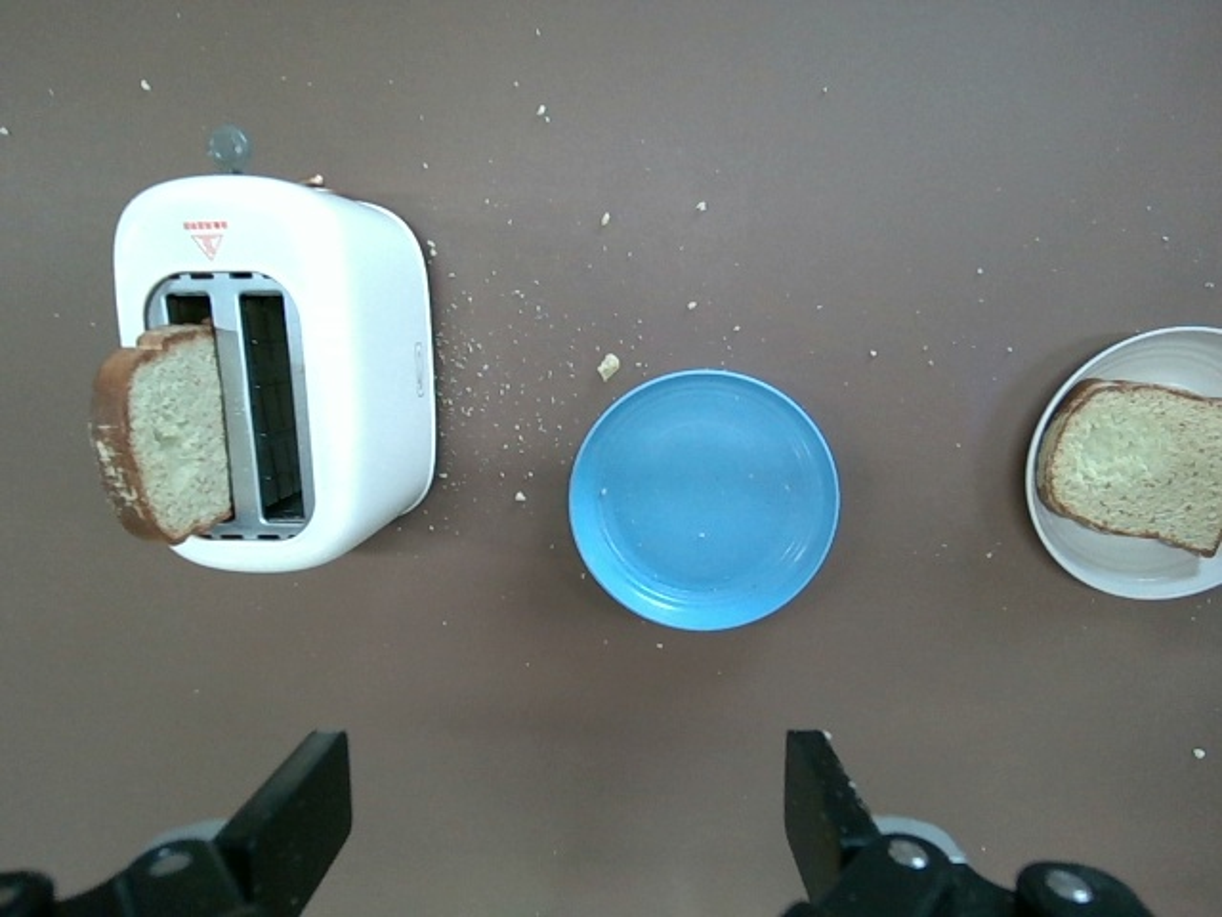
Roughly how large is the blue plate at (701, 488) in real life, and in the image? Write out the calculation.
Physical size ≈ 19.9 cm
Opposite edges: (569, 500), (839, 500)
Size in the image = 839 − 569 = 270 px
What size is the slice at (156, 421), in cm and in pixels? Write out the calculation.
Physical size ≈ 10.4 cm
Opposite edges: (148, 333), (168, 540)
Size in the image = √((168 − 148)² + (540 − 333)²) = 208 px
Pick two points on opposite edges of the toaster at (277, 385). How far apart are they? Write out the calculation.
Physical size ≈ 21.4 cm
Opposite edges: (265, 178), (288, 569)
Size in the image = √((288 − 265)² + (569 − 178)²) = 392 px
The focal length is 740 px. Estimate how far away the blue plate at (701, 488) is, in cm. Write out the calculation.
Depth = focal length × physical size ÷ size in the image = 740 × 19.9 ÷ 270 = 54.5 cm
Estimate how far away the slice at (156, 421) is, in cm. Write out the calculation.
Depth = focal length × physical size ÷ size in the image = 740 × 10.4 ÷ 208 = 37.0 cm
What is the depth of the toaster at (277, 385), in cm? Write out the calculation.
Depth = focal length × physical size ÷ size in the image = 740 × 21.4 ÷ 392 = 40.4 cm
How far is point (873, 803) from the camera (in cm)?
61.6
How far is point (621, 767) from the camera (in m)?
0.621
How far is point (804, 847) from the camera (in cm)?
13.2
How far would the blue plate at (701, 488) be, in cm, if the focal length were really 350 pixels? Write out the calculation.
Depth = focal length × physical size ÷ size in the image = 350 × 19.9 ÷ 270 = 25.8 cm
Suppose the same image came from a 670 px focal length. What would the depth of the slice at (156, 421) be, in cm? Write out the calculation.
Depth = focal length × physical size ÷ size in the image = 670 × 10.4 ÷ 208 = 33.5 cm
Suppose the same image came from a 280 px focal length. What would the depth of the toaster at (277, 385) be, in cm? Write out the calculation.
Depth = focal length × physical size ÷ size in the image = 280 × 21.4 ÷ 392 = 15.3 cm
